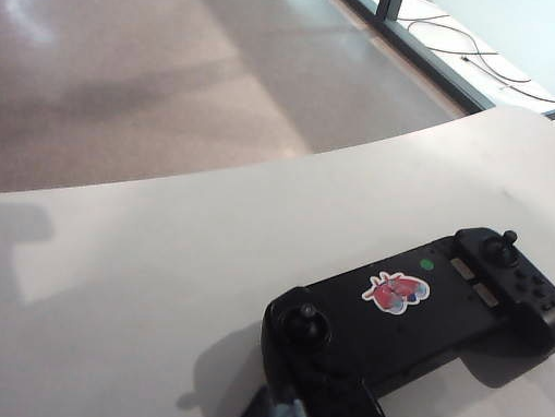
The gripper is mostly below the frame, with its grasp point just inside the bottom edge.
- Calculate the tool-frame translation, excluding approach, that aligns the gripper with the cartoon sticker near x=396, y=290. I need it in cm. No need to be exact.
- Right by 6 centimetres and down by 14 centimetres.
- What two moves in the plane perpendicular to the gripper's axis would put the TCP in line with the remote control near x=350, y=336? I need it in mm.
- Right by 25 millimetres and down by 144 millimetres.
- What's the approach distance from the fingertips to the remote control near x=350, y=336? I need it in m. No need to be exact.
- About 0.17 metres.
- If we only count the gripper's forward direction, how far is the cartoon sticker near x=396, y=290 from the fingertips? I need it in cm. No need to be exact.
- About 22 centimetres.
